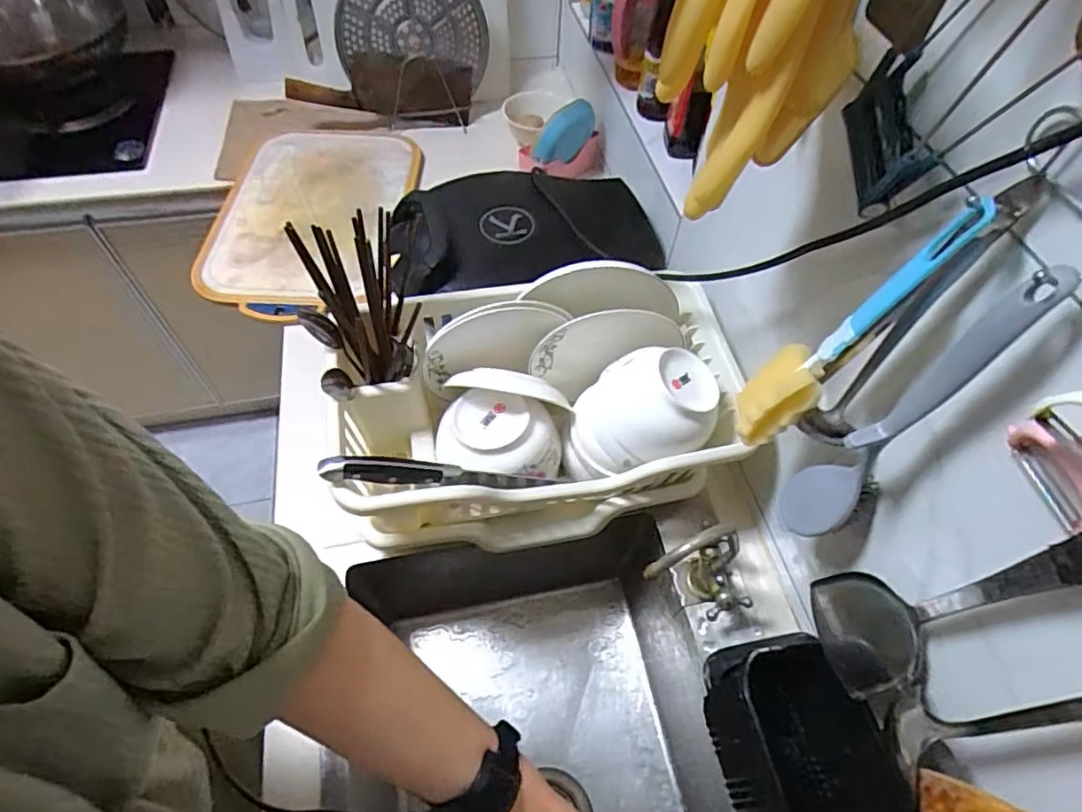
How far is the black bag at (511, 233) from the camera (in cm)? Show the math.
Opposite edges: (389, 245), (648, 216)
Real size across the line of sight: about 38.3 cm
Size in pixels = sqrt((648 - 389)^2 + (245 - 216)^2) = 261 px
Focal length: about 590 px
Depth = focal length * real size / size in pixels = 590 * 38.3 / 261 = 86.6 cm
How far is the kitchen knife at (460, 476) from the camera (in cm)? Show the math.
Opposite edges: (317, 470), (571, 480)
Real size across the line of sight: about 24.0 cm
Size in pixels = sqrt((571 - 317)^2 + (480 - 470)^2) = 254 px
Depth = focal length * real size / size in pixels = 590 * 24.0 / 254 = 55.7 cm
